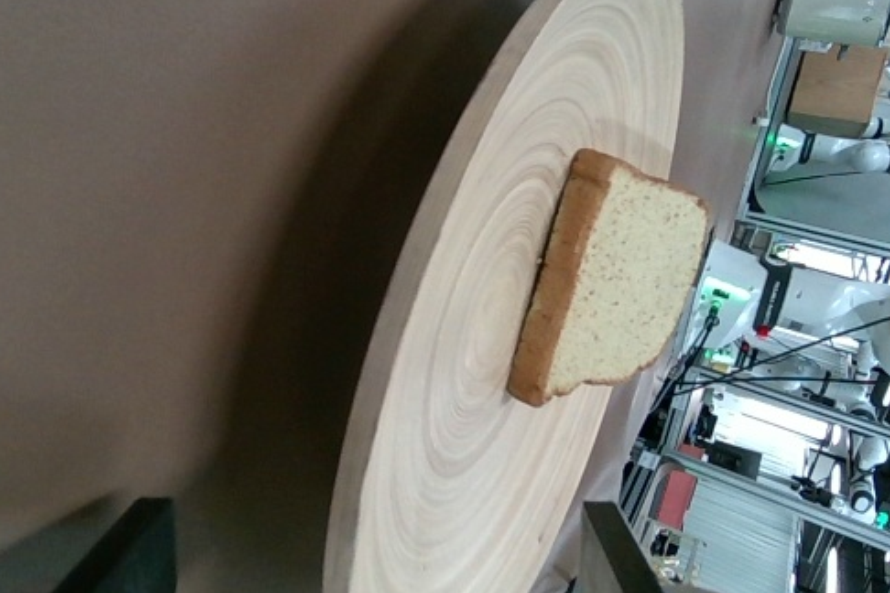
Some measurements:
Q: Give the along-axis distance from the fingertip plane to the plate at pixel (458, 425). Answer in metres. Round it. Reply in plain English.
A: In the gripper's forward direction, the gap from the tips to the plate at pixel (458, 425) measures 0.11 m.
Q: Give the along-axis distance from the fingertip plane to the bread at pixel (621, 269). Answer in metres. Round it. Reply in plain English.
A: In the gripper's forward direction, the gap from the tips to the bread at pixel (621, 269) measures 0.16 m.
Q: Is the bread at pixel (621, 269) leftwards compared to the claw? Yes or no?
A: No
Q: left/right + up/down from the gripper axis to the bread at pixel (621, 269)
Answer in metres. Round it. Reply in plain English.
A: In the gripper's own frame, pointing the fingers straight at the bread at pixel (621, 269) calls for a shift of 0.10 m right and 0.04 m up.
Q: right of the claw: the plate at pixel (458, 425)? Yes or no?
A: Yes
